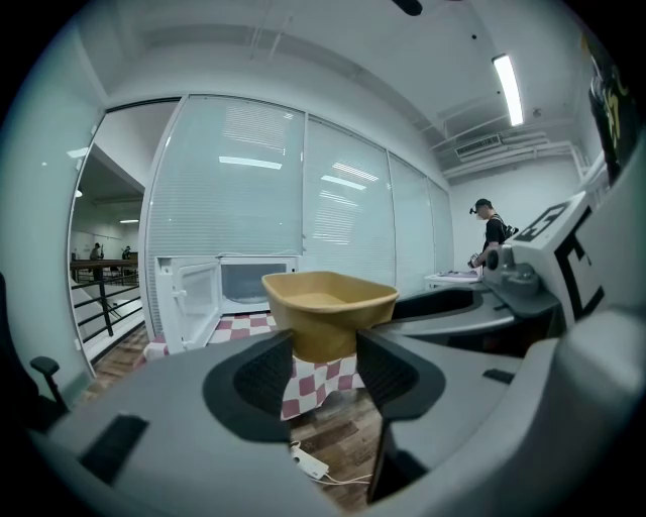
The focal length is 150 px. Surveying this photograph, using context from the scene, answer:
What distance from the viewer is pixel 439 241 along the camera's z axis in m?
2.326

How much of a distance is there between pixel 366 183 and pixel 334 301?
1.569 meters

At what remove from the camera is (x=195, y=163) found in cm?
72.7

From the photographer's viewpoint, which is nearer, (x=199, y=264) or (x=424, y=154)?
(x=199, y=264)

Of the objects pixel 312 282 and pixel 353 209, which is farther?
pixel 353 209

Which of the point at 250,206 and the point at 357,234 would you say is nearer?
the point at 250,206

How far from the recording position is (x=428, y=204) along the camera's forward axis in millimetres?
2140

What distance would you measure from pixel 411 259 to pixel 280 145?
1.891 meters

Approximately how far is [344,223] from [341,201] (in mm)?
199

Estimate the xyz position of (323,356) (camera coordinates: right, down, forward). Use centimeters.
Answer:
(-0.1, 7.1, 9.8)

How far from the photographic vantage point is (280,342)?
7.6 centimetres

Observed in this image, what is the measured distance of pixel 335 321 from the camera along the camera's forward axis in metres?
0.094

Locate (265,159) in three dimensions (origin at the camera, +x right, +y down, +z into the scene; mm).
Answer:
(-431, -727, 959)

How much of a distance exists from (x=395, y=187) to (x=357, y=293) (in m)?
1.955

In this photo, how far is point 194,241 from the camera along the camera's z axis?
2.495ft

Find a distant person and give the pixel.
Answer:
(492,231)

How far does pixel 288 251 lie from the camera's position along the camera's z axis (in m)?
1.054

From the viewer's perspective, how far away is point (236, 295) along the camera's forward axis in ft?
2.386
